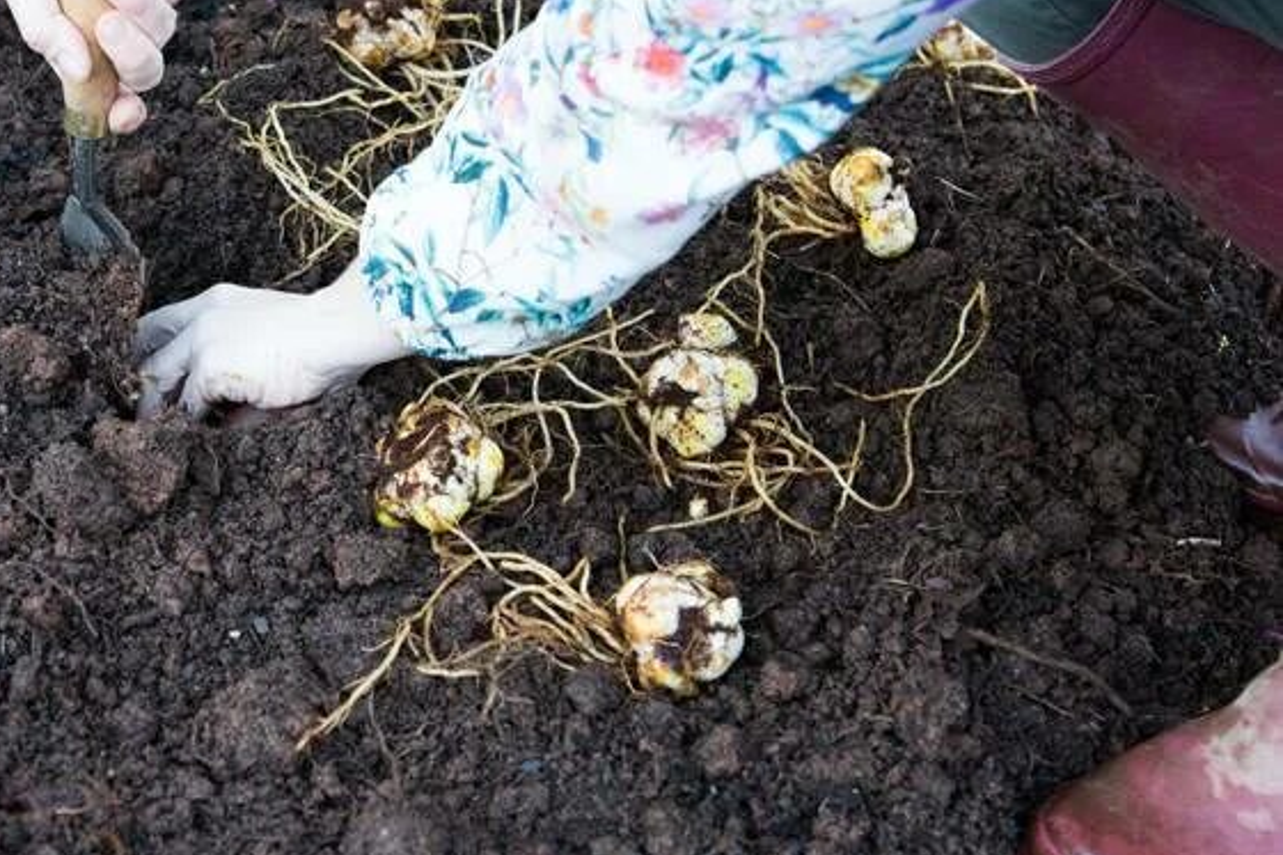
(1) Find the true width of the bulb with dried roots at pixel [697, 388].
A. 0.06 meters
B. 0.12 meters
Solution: A
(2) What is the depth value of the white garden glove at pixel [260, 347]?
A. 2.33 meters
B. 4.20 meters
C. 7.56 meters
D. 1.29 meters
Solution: D
